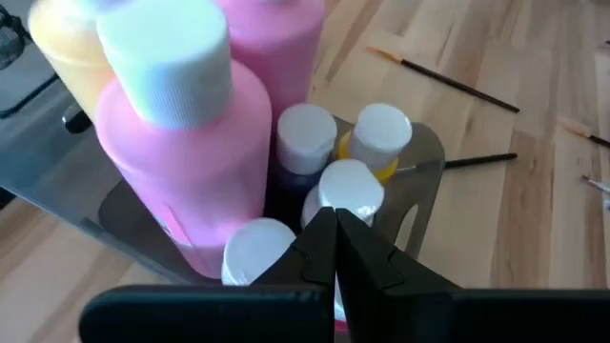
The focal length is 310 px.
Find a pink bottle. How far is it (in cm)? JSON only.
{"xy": [183, 125], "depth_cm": 7.9}
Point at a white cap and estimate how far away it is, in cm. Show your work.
Pixel: (164, 36)
Endpoints: (114, 67), (230, 58)
Size in the image = sqrt((230 - 114)^2 + (67 - 58)^2) = 116 px
Real size ≈ 2.5 cm
Depth = focal length * real size / size in the image = 310 * 2.5 / 116 = 6.7 cm
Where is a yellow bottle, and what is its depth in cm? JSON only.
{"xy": [62, 18], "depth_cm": 9.5}
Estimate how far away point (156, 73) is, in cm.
6.5
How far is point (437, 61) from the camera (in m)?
0.336
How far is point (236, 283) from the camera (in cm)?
10.5
